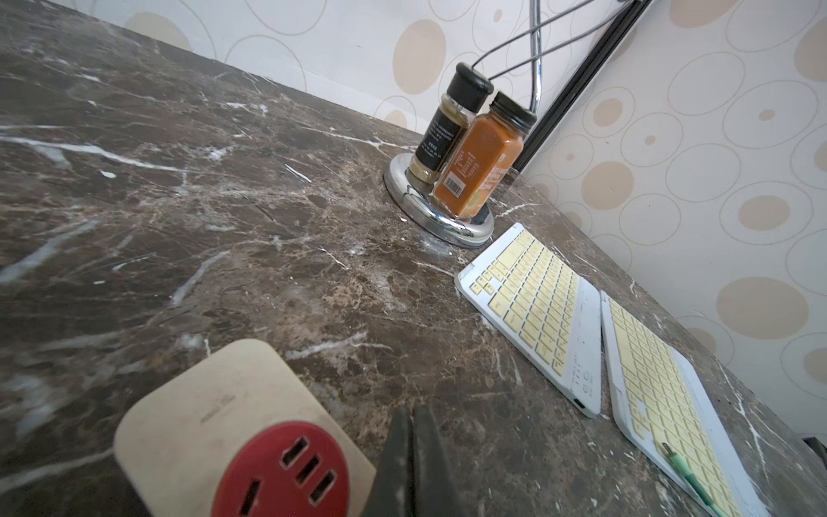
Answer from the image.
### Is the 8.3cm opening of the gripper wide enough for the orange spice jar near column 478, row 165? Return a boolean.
true

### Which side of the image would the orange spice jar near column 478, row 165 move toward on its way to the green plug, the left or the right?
right

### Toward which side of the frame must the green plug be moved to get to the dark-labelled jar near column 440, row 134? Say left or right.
left

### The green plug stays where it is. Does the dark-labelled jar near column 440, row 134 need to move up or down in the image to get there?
down

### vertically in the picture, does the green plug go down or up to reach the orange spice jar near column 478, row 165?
up

